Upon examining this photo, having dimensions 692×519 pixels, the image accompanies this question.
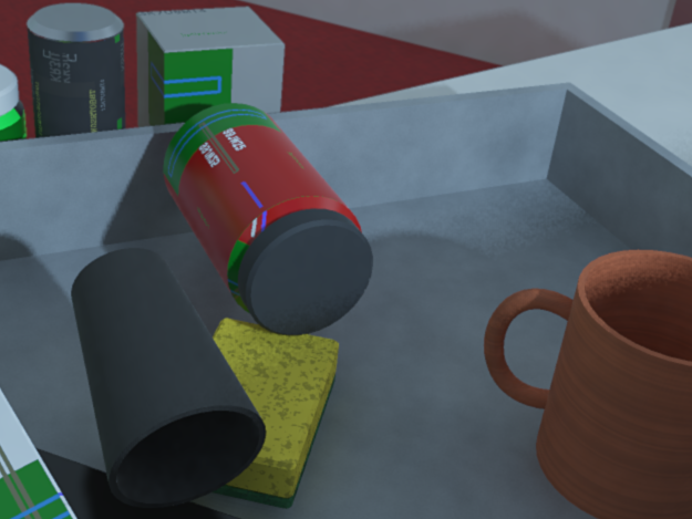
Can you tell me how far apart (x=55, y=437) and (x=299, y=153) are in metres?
0.194

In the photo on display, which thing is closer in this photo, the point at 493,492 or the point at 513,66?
the point at 493,492

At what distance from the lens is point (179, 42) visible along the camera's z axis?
0.610 metres

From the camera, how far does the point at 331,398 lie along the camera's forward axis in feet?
1.737

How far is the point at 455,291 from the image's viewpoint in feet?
2.045

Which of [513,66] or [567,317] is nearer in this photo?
[567,317]

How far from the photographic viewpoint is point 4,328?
21.76 inches

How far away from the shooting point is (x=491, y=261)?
0.656m

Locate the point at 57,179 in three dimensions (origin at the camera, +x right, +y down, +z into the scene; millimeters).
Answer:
(-166, -46, 592)

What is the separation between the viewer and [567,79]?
937mm

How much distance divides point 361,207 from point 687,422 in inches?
12.30

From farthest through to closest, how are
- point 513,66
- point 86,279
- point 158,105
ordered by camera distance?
point 513,66 → point 158,105 → point 86,279

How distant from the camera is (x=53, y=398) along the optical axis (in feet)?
1.673

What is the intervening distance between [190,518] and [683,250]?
0.360 metres

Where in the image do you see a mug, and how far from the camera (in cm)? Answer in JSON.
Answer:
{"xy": [636, 400], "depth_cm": 43.7}

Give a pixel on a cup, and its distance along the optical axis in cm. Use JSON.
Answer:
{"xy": [158, 384], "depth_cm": 40.2}

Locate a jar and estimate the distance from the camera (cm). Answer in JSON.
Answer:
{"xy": [267, 219], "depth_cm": 49.8}

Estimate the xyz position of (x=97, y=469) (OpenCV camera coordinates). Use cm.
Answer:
(-11.1, 9.4, 46.2)

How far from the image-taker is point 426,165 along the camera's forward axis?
2.310 ft

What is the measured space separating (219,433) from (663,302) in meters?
0.226
